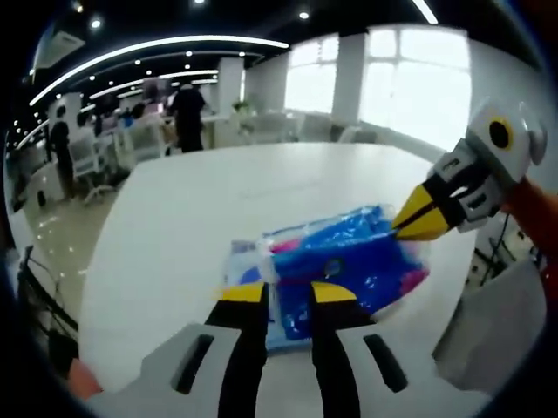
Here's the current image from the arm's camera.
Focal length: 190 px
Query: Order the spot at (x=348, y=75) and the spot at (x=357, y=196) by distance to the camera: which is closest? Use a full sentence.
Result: Of the spot at (x=348, y=75) and the spot at (x=357, y=196), the one in front from the camera's view is the spot at (x=357, y=196).
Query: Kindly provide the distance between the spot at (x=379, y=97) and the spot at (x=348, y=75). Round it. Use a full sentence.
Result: The actual distance between the spot at (x=379, y=97) and the spot at (x=348, y=75) is close to 0.8 meters.
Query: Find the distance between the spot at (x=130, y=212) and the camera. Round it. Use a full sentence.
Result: Relative to the camera, the spot at (x=130, y=212) sits at a depth of 0.4 meters.
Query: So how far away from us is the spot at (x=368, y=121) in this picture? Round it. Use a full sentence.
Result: Along the camera's viewing axis, the spot at (x=368, y=121) is 2.5 meters out.
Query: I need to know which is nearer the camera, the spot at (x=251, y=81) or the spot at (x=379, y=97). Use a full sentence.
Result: Of the spot at (x=251, y=81) and the spot at (x=379, y=97), nearest the camera position is the spot at (x=379, y=97).
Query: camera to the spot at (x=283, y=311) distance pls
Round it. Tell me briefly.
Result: The scene depth at the spot at (x=283, y=311) is 0.1 meters.
